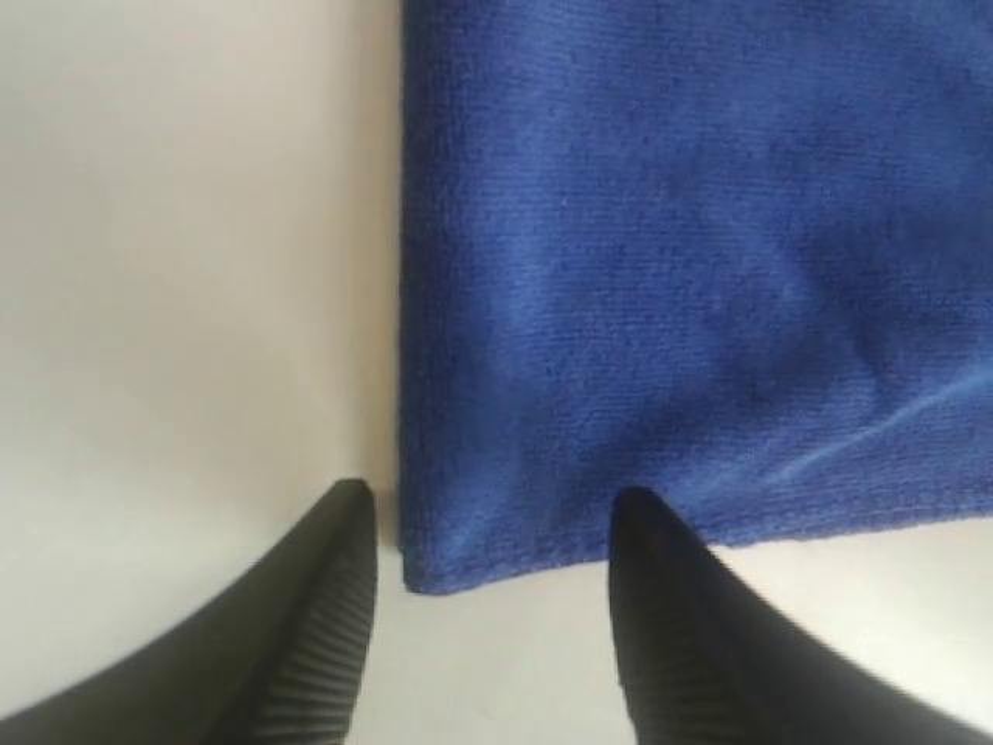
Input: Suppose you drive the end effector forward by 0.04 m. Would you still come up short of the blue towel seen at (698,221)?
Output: No
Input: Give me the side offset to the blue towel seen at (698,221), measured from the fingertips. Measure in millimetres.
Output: right 36
